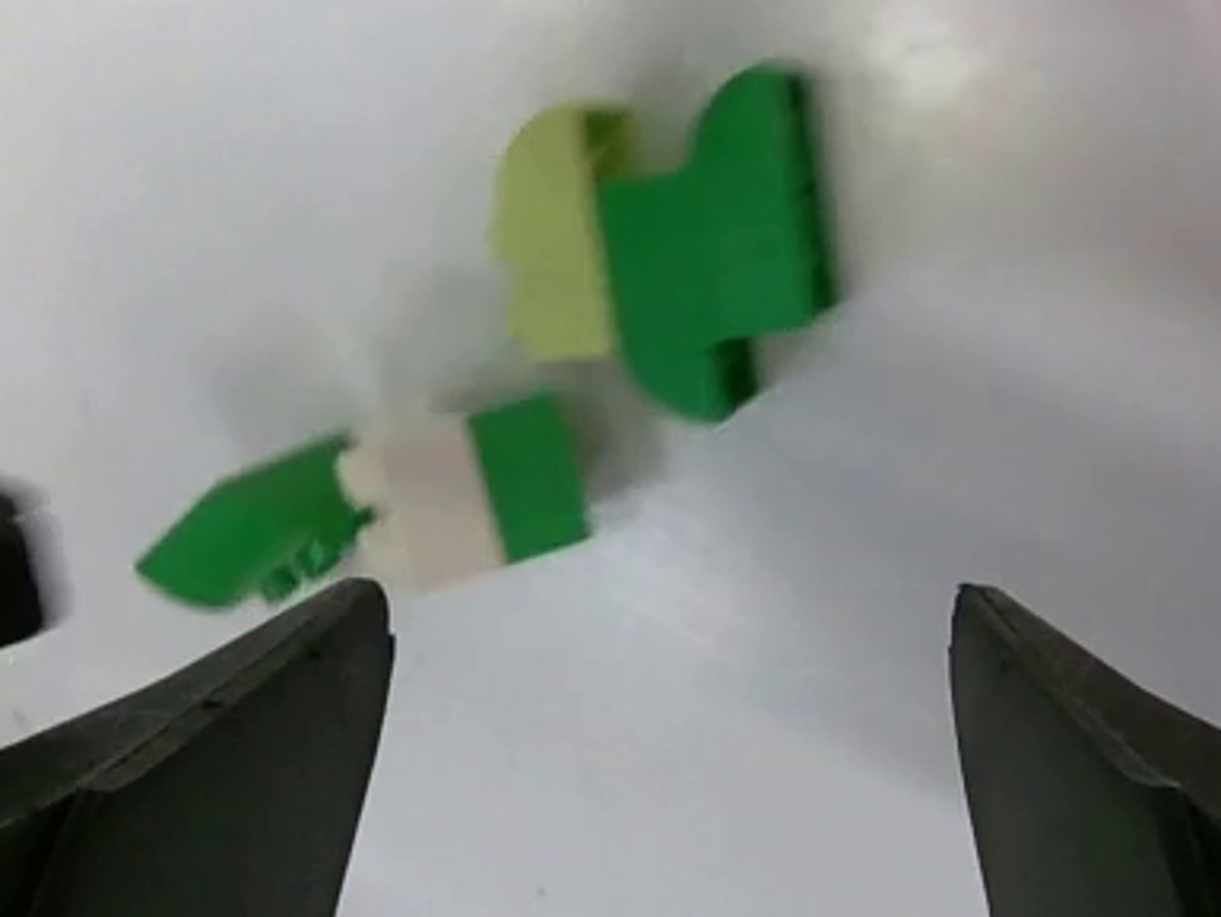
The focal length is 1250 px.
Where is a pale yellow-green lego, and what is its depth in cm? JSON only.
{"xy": [569, 147], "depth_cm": 23.0}
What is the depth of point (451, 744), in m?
0.305
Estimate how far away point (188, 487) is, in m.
0.308
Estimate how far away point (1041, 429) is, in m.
0.249
